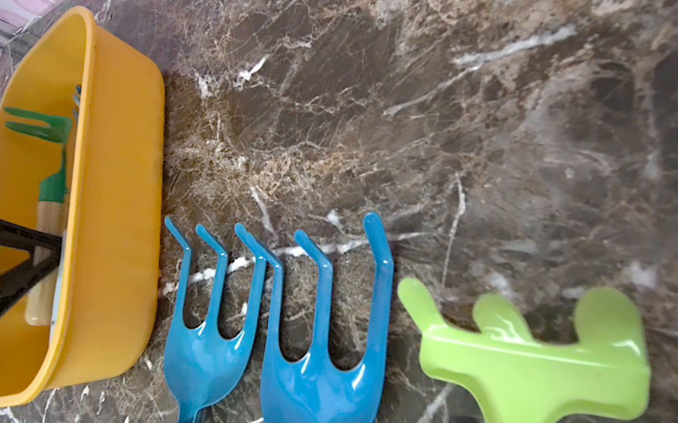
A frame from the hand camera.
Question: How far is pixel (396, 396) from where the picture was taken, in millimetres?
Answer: 186 millimetres

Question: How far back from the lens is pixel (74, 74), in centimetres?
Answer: 35.9 centimetres

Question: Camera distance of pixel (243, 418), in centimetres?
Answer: 23.3 centimetres

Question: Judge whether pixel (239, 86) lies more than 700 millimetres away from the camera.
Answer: no

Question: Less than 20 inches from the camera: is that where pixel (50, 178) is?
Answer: yes

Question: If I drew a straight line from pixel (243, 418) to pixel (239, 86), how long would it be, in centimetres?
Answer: 18.5 centimetres

